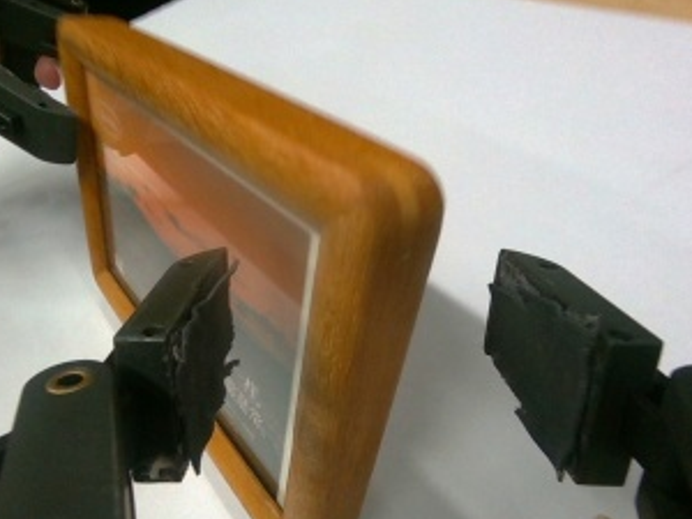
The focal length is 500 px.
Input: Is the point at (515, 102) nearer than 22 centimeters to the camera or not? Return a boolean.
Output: false
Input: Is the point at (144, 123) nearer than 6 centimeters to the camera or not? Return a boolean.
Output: false
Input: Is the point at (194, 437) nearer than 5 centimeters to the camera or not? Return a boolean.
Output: false
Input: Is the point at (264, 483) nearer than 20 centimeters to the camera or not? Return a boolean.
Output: true
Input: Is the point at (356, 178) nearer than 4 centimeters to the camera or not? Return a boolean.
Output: false
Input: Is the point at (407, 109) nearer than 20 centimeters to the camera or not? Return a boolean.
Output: false
